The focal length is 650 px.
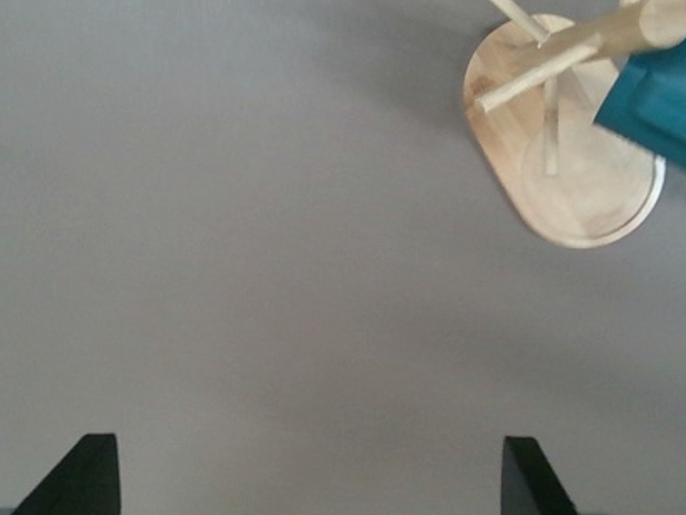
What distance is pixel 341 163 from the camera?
23.14 inches

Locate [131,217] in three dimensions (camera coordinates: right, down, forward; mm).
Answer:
(-196, -38, 605)

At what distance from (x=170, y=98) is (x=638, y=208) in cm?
43.3

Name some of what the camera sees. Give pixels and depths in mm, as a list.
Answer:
- mug tree (572, 180): 576 mm

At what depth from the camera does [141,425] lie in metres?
0.652

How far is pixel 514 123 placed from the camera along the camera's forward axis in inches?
22.24

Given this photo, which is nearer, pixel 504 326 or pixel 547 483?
pixel 547 483

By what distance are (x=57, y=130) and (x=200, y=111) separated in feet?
0.436

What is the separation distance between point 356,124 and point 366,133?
1.2 cm

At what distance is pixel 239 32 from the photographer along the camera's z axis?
565mm

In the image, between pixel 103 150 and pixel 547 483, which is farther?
pixel 103 150

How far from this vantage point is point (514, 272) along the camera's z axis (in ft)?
1.987

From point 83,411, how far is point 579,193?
51.9 cm

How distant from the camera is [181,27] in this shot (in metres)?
0.565

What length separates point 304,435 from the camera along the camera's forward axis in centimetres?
64.9

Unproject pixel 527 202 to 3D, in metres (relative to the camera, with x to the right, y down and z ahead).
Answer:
(0.166, -0.050, 0.581)

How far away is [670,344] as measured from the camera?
2.022 feet
